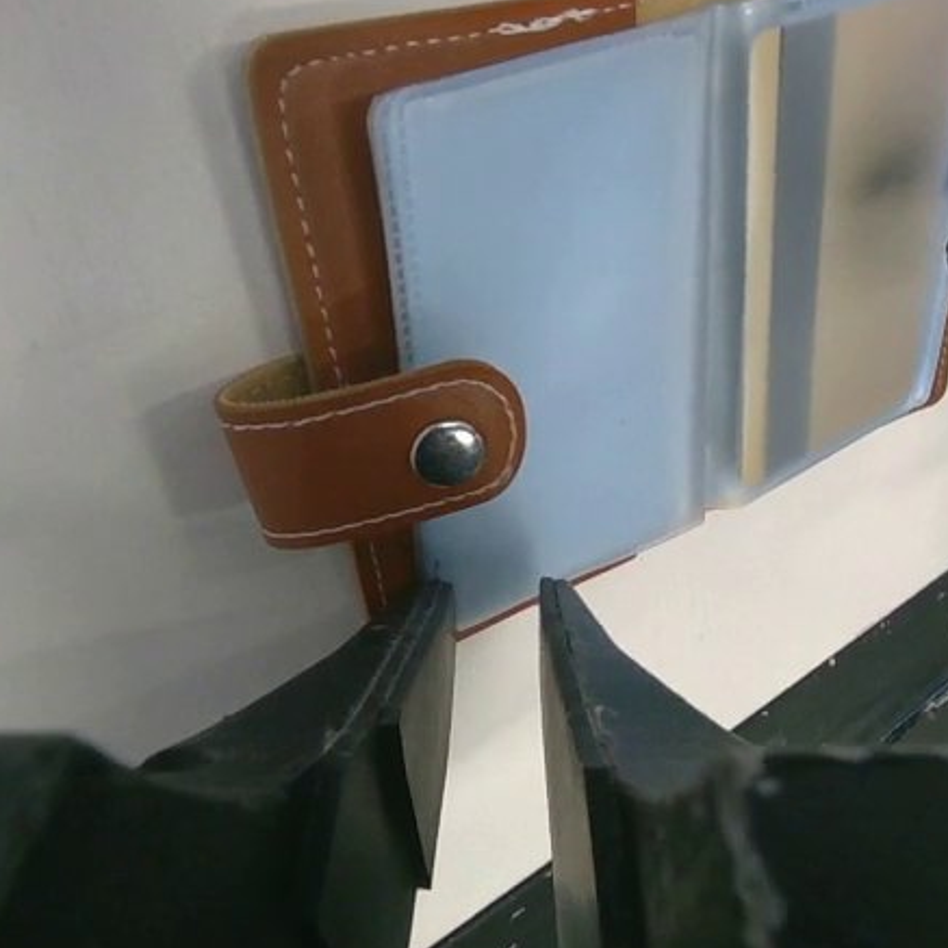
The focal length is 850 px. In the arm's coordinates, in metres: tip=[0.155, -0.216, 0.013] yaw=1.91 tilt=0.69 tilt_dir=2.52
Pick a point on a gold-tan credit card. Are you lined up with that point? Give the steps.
Gold-tan credit card: at (864, 207)
Going straight down, the gripper lands at: (491, 584)
Offset right in the image ~ 0.086 m
Offset up in the image ~ 0.055 m
Image right, in the arm's axes = (cos(yaw), sin(yaw)) = (cos(1.91), sin(1.91)) = (-0.333, 0.943)
Image up, in the arm's axes = (-sin(yaw), cos(yaw)) = (-0.943, -0.333)
Move = offset right * image right + offset up * image up = 0.086 * (-0.333, 0.943) + 0.055 * (-0.943, -0.333) = (-0.081, 0.063) m
Target = tip + move = (0.155, -0.216) + (-0.081, 0.063) = (0.074, -0.153) m
Distance to move = sqrt((-0.081)**2 + 0.063**2) = 0.103 m
Lined up (within 0.02 m)? 0.103 >= 0.02, so no
